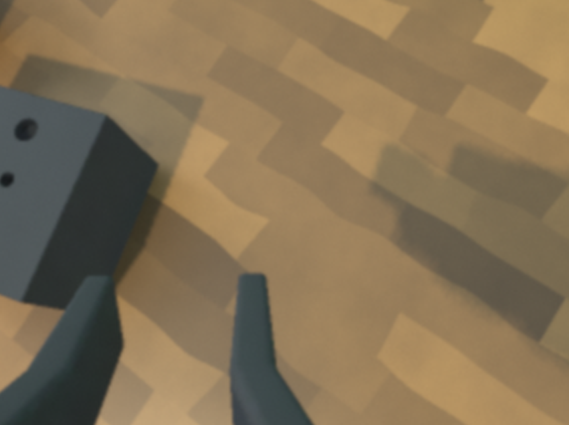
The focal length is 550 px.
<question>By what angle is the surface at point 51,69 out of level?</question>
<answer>0°</answer>
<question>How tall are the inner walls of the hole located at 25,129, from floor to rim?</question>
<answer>0.6 cm</answer>
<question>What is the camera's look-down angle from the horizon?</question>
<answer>73°</answer>
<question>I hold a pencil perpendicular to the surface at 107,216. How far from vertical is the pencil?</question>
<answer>90°</answer>
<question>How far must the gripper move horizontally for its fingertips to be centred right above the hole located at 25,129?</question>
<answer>12.6 cm</answer>
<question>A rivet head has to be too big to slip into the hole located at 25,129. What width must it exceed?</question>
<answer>1.0 cm</answer>
